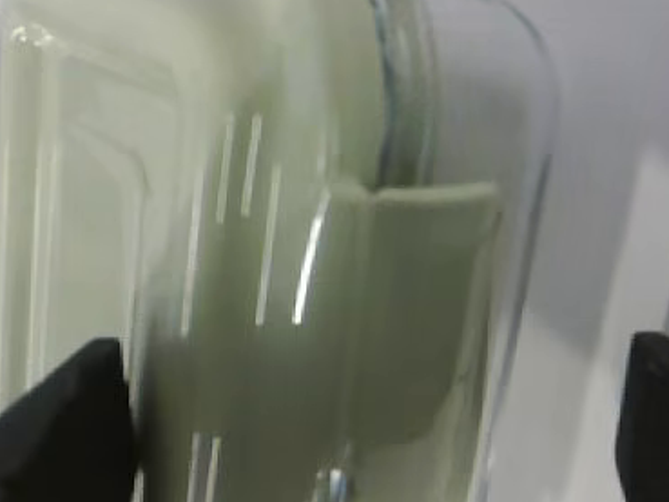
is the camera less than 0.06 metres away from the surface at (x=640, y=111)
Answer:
no
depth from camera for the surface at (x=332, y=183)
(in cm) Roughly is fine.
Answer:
10 centimetres
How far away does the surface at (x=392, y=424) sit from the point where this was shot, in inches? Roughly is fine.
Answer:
4 inches
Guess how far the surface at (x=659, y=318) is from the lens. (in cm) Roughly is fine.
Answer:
13 centimetres
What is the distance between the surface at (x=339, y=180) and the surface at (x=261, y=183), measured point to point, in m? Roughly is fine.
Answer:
0.01 metres
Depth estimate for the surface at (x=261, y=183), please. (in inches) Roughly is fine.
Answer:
4 inches
